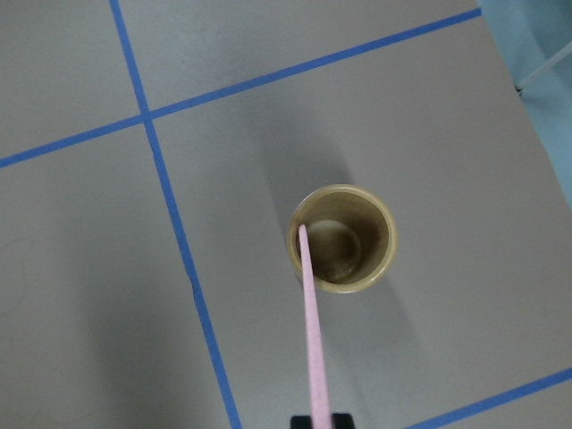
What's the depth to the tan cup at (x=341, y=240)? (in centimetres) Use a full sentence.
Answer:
The z-distance from the camera to the tan cup at (x=341, y=240) is 41.2 centimetres.
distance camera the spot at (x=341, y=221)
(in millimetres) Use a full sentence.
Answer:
The distance from the camera to the spot at (x=341, y=221) is 407 millimetres.
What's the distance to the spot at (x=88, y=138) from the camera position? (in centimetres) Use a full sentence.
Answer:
The distance from the camera to the spot at (x=88, y=138) is 46.1 centimetres.
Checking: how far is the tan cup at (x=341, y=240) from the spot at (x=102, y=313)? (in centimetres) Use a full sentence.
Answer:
The distance separating the tan cup at (x=341, y=240) and the spot at (x=102, y=313) is roughly 26.0 centimetres.
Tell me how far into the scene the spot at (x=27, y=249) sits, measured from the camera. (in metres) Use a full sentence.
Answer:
The distance from the camera to the spot at (x=27, y=249) is 0.439 metres.
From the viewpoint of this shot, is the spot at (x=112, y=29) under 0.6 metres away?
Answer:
yes
